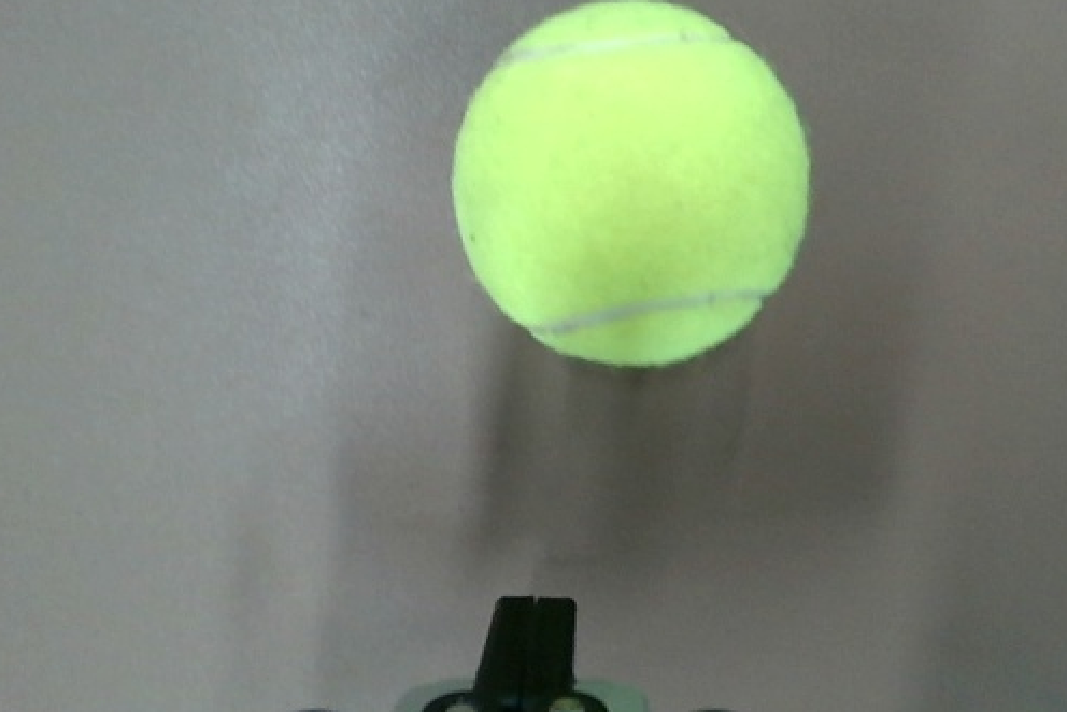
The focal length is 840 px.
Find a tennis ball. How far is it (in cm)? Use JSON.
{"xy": [629, 183], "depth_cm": 12.6}
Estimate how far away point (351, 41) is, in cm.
16.6
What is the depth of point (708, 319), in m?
0.137
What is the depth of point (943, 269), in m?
0.184
